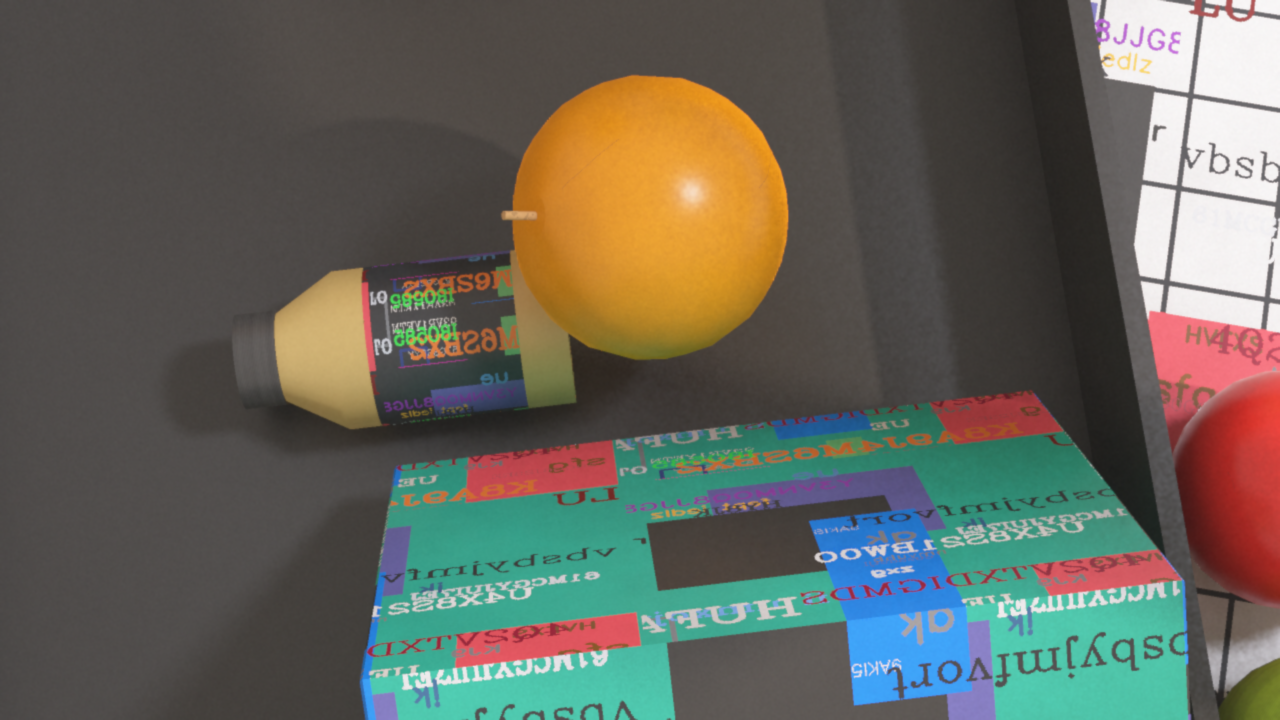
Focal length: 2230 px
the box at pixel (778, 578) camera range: 56.4 centimetres
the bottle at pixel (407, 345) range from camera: 67.7 centimetres
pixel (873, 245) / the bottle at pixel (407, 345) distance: 16.2 centimetres
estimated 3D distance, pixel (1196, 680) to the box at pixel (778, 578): 14.4 centimetres
